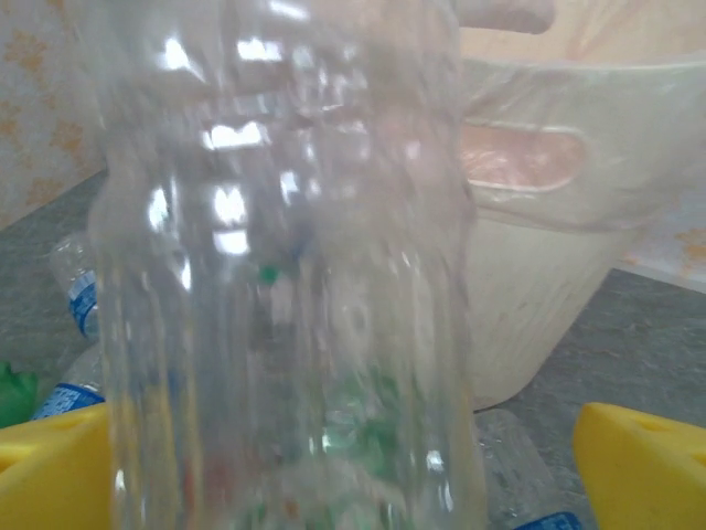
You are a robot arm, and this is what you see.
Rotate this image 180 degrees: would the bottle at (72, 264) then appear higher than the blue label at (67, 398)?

no

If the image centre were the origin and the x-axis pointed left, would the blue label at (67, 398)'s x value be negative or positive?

positive

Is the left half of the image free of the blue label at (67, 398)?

no

